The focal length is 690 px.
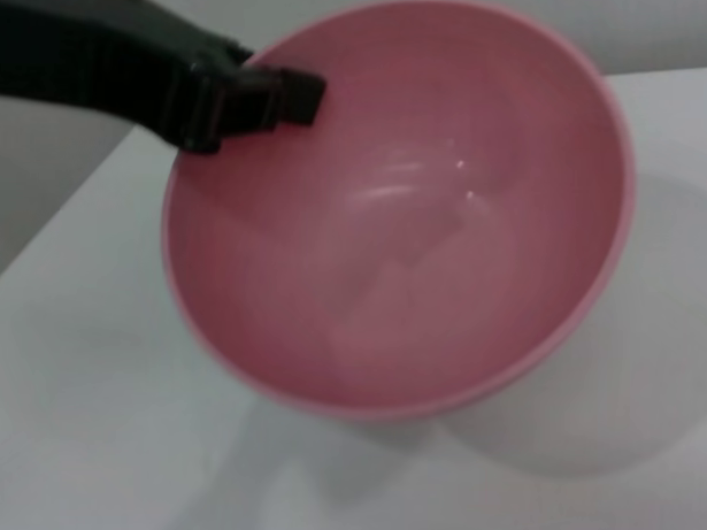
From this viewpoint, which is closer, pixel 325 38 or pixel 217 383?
pixel 325 38

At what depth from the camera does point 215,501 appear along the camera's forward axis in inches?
13.24

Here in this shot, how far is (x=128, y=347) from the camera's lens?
43.6 centimetres

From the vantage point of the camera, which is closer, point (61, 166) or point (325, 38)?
point (325, 38)

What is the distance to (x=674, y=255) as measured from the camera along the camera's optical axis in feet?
1.05

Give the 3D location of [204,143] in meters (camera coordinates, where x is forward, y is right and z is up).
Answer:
(0.232, -0.049, 0.040)

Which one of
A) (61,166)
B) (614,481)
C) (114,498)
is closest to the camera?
(614,481)

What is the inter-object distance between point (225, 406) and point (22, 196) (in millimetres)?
499

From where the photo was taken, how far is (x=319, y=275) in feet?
1.02

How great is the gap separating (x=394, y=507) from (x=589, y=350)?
10.9 cm

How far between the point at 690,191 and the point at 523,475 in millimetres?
161

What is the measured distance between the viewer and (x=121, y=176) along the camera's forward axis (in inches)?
23.73

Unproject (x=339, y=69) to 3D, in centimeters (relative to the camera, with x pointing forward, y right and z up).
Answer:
(28.9, -0.6, 8.1)

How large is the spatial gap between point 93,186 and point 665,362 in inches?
19.50

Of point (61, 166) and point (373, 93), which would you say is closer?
point (373, 93)

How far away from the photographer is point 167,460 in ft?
1.19

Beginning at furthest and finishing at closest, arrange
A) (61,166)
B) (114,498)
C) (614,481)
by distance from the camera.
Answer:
1. (61,166)
2. (114,498)
3. (614,481)

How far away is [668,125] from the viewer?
367 mm

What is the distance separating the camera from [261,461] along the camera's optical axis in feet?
1.11

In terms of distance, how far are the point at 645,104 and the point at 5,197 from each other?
63.9cm

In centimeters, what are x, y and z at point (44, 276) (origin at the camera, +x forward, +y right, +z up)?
(54.0, -23.6, -0.9)

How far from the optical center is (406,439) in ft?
1.04

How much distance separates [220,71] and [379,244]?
12.0 cm
